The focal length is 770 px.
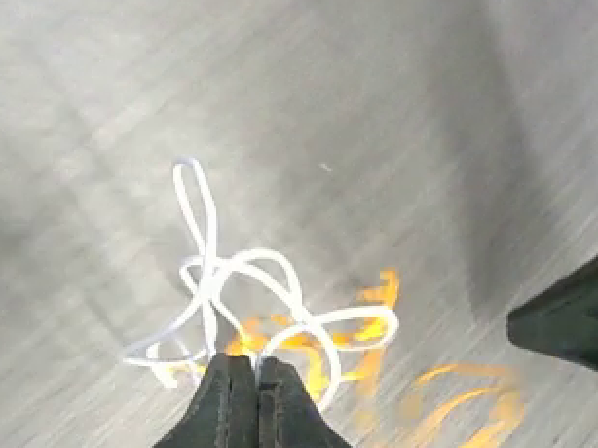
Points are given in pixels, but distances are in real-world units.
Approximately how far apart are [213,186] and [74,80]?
1.88 inches

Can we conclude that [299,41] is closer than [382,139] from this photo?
Yes

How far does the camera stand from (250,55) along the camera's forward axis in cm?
21.6

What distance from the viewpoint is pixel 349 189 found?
0.802 feet

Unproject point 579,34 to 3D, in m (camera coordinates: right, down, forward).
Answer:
(0.106, -0.071, 0.298)

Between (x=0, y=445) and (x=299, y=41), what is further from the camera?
(x=299, y=41)

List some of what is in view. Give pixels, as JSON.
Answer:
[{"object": "orange cable", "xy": [433, 421]}, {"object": "white cable", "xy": [299, 312]}]

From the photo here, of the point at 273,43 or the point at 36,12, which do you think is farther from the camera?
the point at 273,43

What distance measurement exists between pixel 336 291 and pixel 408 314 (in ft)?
0.117

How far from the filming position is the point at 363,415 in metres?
0.266

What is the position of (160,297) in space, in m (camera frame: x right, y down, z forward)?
(-0.038, 0.020, 0.211)

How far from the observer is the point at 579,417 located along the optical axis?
0.348 m

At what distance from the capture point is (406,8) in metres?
0.246

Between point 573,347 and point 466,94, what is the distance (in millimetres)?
95

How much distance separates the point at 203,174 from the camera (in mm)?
213

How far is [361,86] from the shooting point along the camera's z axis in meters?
0.240

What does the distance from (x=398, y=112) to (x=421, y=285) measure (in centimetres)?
6.2

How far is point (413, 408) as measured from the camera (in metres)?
0.280
